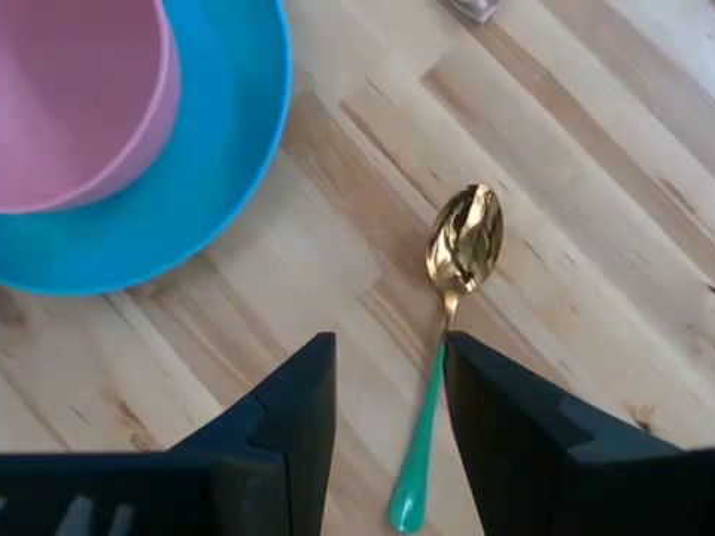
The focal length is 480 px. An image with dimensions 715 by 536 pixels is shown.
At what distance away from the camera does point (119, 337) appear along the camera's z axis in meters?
0.30

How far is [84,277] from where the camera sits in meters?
0.28

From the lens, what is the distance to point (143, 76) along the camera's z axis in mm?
280

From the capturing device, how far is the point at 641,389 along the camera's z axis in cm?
28.7

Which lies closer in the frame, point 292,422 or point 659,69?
point 292,422

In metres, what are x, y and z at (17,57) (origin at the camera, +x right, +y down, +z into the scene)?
(-0.191, -0.118, 0.266)

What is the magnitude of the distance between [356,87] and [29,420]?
294 millimetres

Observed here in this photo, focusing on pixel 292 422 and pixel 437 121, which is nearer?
pixel 292 422

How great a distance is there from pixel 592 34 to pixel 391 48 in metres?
0.12

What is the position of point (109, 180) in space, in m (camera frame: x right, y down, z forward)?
(-0.123, -0.043, 0.237)

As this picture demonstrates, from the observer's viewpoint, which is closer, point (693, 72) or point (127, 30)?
point (127, 30)

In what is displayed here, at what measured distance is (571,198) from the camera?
0.966 feet

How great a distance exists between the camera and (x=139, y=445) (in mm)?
294

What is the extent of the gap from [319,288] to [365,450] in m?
0.10

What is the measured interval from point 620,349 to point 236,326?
0.23 m

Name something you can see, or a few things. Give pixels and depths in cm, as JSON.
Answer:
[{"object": "green handle", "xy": [416, 465], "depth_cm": 28.7}]

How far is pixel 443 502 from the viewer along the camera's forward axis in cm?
28.7

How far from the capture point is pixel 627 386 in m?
0.29
